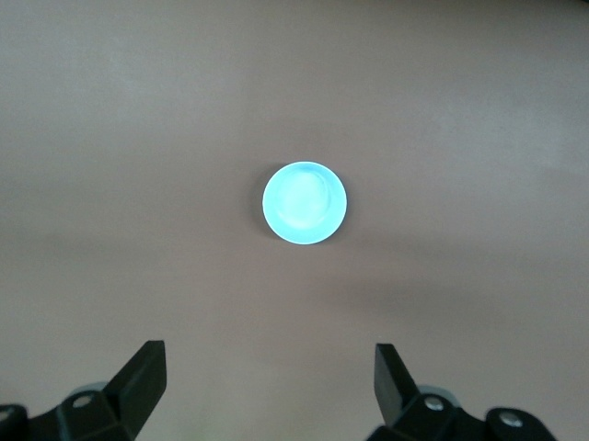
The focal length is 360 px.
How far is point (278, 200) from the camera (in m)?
0.542
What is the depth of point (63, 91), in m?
0.506
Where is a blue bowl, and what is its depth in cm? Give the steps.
Position in the image: (304, 201)
Endpoints: (262, 203), (346, 203)
Size in the image = 346 - 262 = 84 px
Actual size ≈ 12.1 cm
Distance from the camera = focal length · actual size / size in the image = 360 · 12.1 / 84 = 51.9 cm
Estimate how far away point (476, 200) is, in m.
0.559
